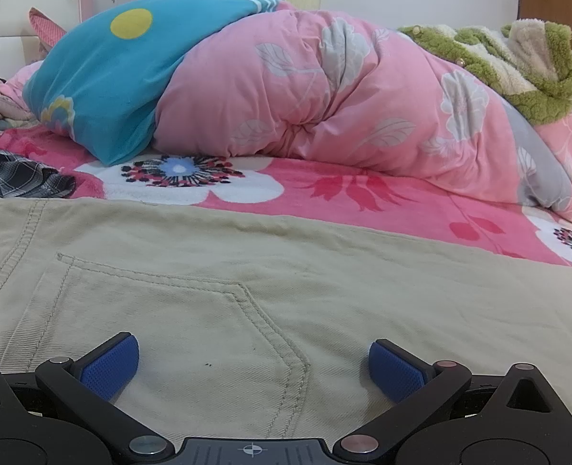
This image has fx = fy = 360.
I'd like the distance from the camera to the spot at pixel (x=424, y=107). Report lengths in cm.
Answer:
The camera is 42.8 centimeters from the spot at pixel (x=424, y=107).
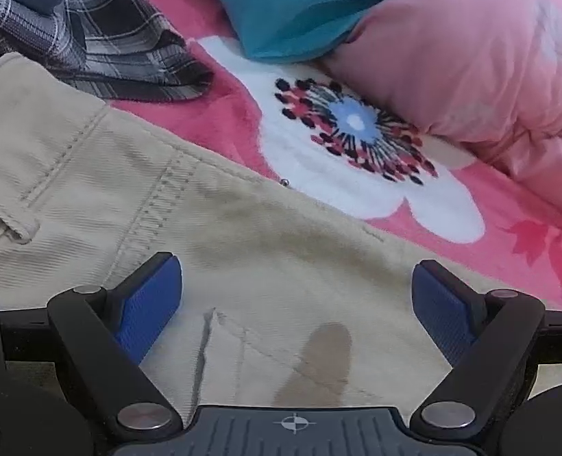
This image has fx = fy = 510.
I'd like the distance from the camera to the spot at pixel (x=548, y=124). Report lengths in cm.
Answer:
The camera is 38.0 centimeters from the spot at pixel (x=548, y=124).
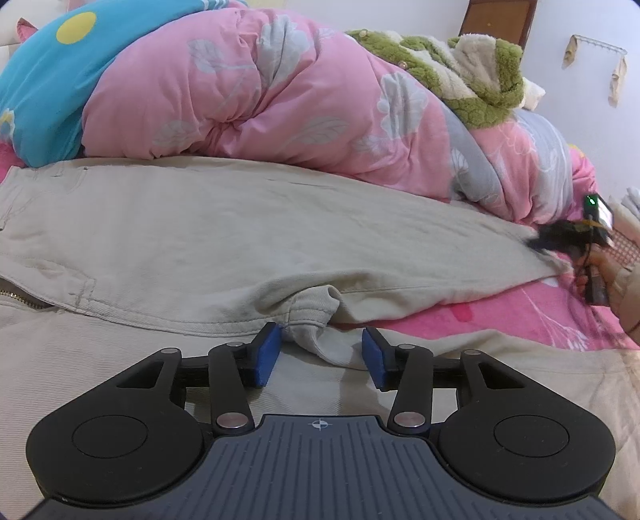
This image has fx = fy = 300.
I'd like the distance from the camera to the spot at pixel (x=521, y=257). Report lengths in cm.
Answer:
The camera is 40.1 centimeters from the spot at pixel (x=521, y=257).
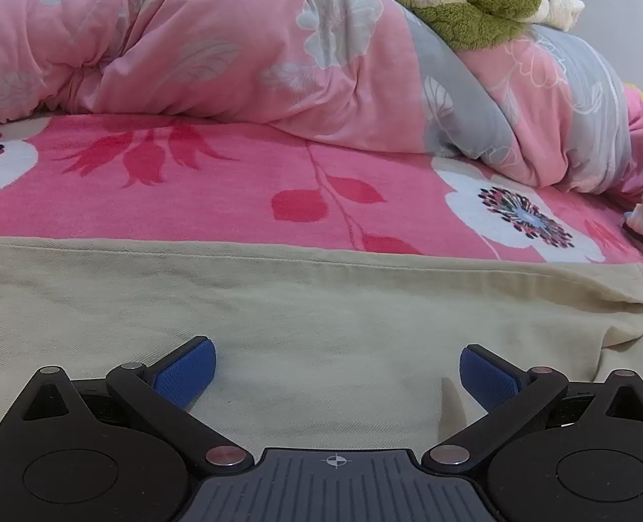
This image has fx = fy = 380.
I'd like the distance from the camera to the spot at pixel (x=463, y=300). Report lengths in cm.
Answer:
The camera is 21.6 centimeters from the spot at pixel (x=463, y=300).
